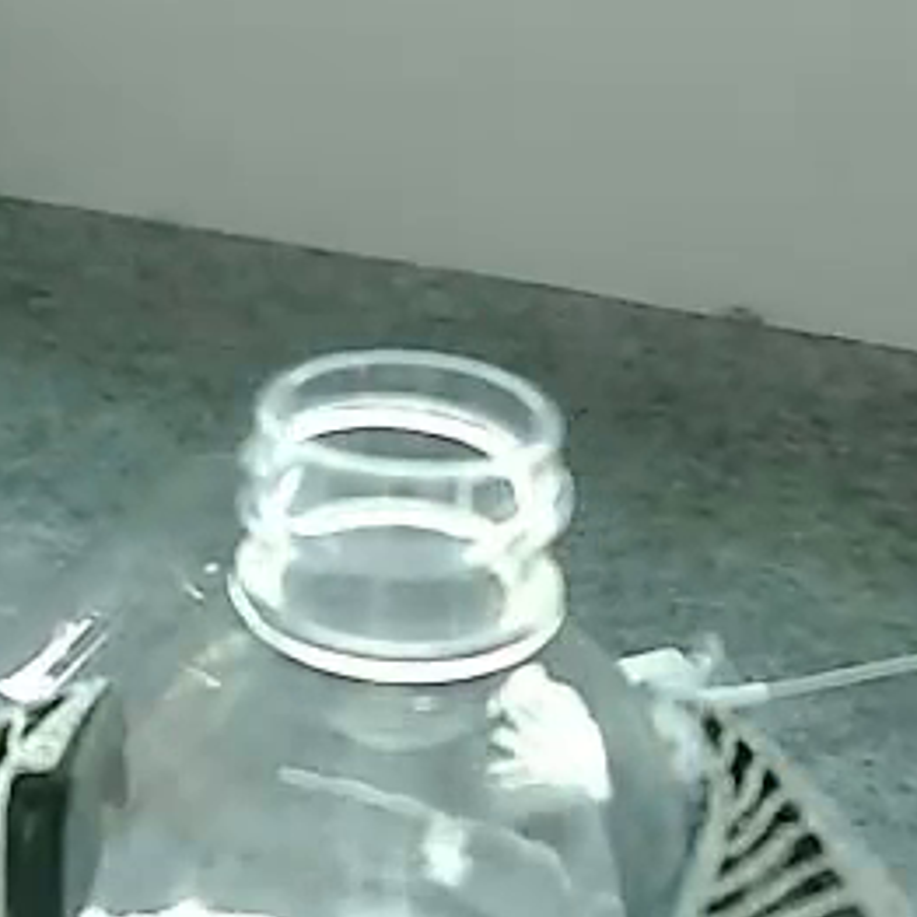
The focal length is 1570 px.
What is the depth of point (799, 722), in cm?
32.5
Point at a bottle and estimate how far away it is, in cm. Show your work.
Pixel: (379, 824)
Edge pixels: (72, 804), (699, 811)
Size in the image = sqrt((699 - 72)^2 + (811 - 804)^2) = 627 px
Real size ≈ 4.2 cm
Depth = focal length * real size / size in the image = 1570 * 4.2 / 627 = 10.5 cm
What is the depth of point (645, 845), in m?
0.10
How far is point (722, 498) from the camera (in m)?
0.39
